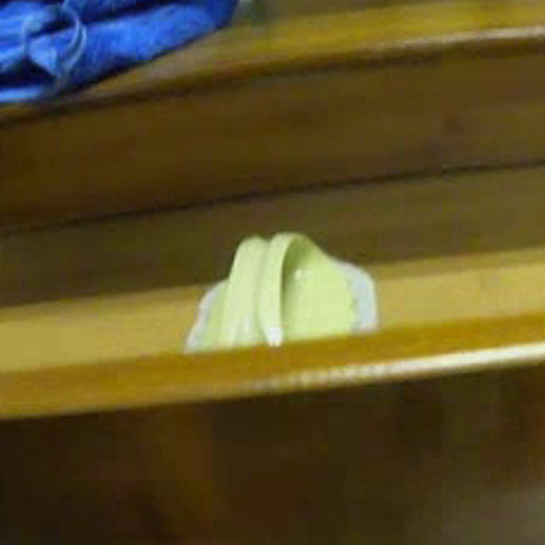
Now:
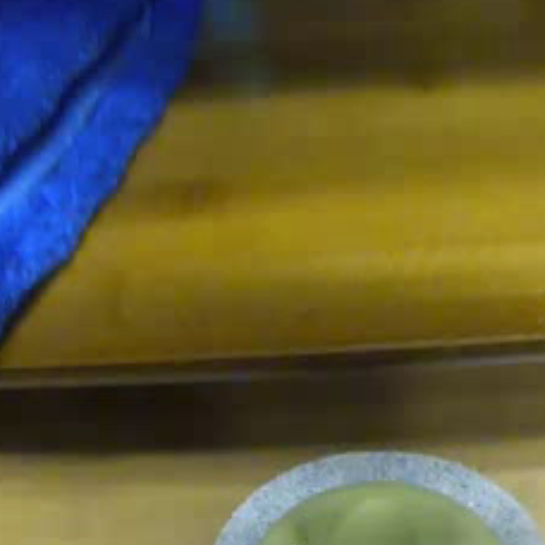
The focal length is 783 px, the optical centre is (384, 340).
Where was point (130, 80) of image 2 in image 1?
[196, 6]
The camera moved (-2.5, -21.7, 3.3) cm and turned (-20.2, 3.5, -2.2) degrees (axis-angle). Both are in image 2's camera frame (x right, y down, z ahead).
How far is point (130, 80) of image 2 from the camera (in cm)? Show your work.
Match in image 1: (196, 6)
Lens distortion: too large to triangulate
Estimated depth ≈ 23.4 cm
